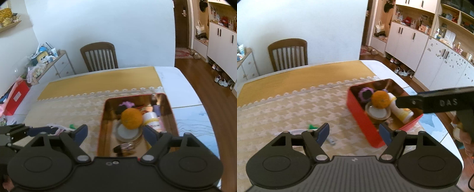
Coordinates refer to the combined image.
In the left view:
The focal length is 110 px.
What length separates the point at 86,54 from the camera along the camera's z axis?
1.174m

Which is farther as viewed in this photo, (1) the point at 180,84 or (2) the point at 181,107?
(1) the point at 180,84

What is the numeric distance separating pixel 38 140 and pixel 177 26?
10.013ft

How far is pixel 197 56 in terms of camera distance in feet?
6.063

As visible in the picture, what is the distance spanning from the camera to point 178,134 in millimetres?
201

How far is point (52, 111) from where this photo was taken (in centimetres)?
43.8

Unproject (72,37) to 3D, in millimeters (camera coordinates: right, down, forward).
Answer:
(-493, -713, 1024)

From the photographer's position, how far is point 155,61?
3.888 ft

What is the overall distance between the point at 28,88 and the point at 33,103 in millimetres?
282

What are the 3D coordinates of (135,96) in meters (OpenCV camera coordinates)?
(0.056, -0.012, 0.316)

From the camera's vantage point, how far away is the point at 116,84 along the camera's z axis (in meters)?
0.474

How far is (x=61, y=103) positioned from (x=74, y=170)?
47.6cm

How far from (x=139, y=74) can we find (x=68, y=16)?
1053mm

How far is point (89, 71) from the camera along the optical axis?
1.308 m

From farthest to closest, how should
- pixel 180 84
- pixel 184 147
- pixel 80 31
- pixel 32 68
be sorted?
pixel 80 31 → pixel 32 68 → pixel 180 84 → pixel 184 147

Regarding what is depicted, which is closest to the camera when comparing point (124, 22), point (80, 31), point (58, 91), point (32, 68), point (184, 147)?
point (184, 147)

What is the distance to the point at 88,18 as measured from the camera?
34.47 inches

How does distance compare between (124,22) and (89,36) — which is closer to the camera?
(124,22)

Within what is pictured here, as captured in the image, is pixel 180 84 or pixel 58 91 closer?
pixel 180 84

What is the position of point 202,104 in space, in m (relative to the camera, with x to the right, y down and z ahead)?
(0.308, 0.013, 0.306)

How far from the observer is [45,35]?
0.970 meters

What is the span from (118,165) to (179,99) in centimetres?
37.4

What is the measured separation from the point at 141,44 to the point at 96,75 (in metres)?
0.781
